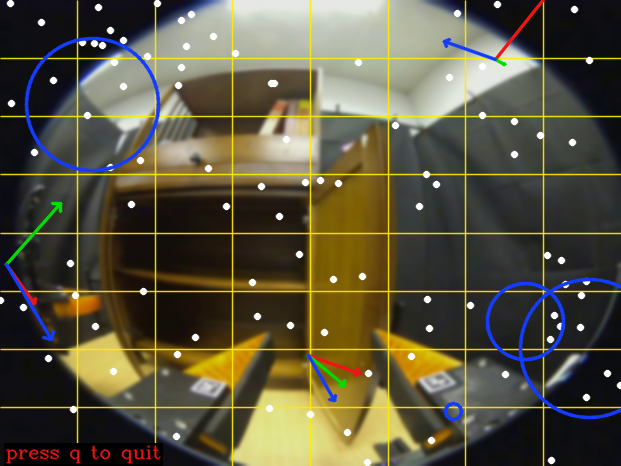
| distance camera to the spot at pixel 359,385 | 16 cm |
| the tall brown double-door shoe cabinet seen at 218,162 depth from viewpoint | 42 cm |
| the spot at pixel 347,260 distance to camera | 23 cm |
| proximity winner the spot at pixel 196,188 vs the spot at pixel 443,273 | the spot at pixel 196,188 |
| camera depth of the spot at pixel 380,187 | 16 cm |
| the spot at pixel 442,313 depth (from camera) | 81 cm |
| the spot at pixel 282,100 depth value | 64 cm |
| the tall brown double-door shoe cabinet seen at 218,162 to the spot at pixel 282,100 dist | 46 cm |
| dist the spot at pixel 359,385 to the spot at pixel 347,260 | 16 cm |
